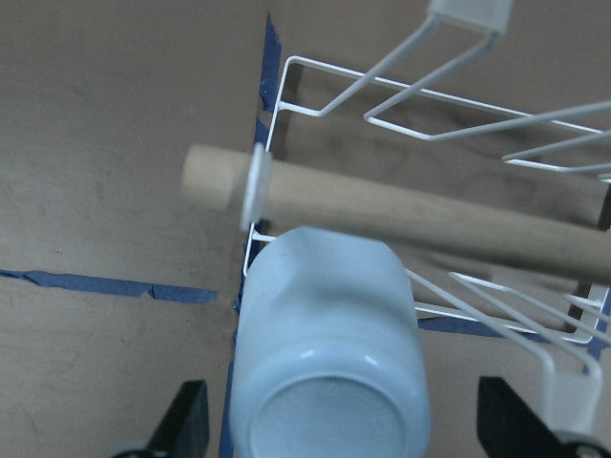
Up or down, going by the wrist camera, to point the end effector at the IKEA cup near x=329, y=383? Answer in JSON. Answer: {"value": "up"}
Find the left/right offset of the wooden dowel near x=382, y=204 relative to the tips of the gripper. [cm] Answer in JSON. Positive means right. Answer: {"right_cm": 0.5}
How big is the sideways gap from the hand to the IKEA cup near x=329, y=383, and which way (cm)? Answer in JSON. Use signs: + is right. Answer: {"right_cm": -0.6}
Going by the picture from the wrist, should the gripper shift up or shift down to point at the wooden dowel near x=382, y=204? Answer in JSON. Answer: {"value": "up"}
